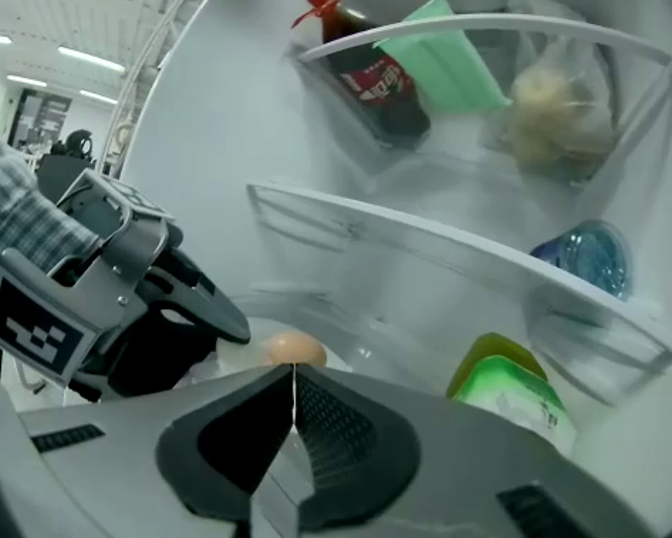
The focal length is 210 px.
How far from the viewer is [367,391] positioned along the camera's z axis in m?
0.08

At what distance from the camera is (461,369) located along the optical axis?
265 millimetres

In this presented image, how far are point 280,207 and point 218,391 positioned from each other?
282 mm

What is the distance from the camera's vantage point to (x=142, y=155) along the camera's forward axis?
14.8 centimetres

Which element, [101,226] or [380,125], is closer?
[101,226]

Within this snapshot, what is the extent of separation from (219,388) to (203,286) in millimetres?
101

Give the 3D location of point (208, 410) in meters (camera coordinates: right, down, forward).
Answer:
(-0.040, 0.048, 0.055)

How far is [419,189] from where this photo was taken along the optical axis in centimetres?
41.4

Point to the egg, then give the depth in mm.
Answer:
(294, 349), 187 mm

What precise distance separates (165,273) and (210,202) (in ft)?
0.47

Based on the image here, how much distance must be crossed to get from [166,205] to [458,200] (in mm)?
456

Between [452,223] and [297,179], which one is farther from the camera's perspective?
[452,223]

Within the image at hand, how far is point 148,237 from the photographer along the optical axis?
0.323ft

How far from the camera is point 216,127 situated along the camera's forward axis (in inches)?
7.70

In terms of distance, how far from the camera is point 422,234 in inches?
16.07

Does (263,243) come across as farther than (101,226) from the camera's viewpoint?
Yes

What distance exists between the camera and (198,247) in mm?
237

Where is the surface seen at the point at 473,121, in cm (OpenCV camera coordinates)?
(28.1, -28.3, 35.0)
